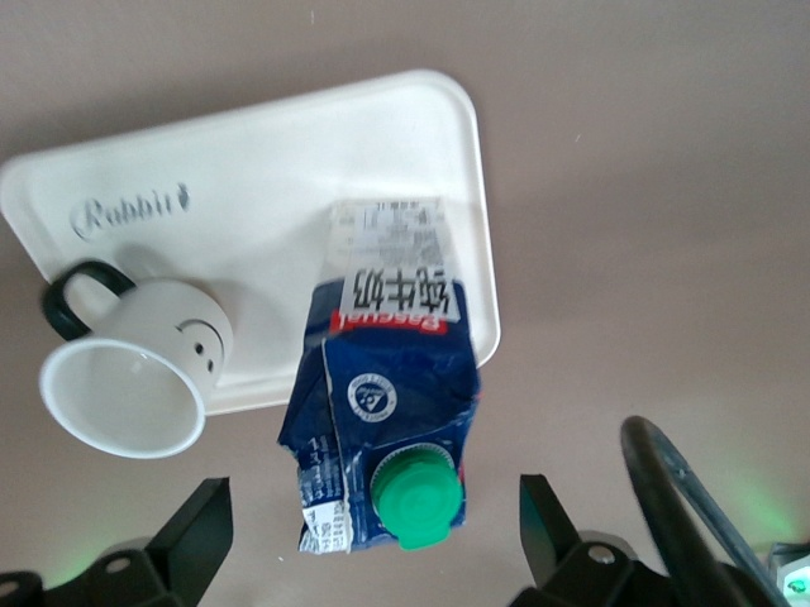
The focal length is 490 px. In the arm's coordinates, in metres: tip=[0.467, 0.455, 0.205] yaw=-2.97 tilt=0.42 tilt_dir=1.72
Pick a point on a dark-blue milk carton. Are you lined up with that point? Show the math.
Dark-blue milk carton: pixel (386, 405)
Spot straight below the gripper: (375, 483)
Error right in the picture ≈ 0.003 m
Error up in the picture ≈ 0.019 m
Picture right, in the arm's axes = (cos(yaw), sin(yaw)) = (cos(-2.97), sin(-2.97)) = (-0.985, -0.171)
Picture up, in the arm's axes = (-sin(yaw), cos(yaw)) = (0.171, -0.985)
Move = error right × picture right + error up × picture up = 0.003 × (-0.985, -0.171) + 0.019 × (0.171, -0.985) = (0.000, -0.019) m
New position = tip + move = (0.467, 0.455) + (0.000, -0.019) = (0.467, 0.436) m
Distance to move = √(0.000² + (-0.019)²) = 0.019 m
Lined up (within 0.02 m)? 0.019 < 0.02, so yes
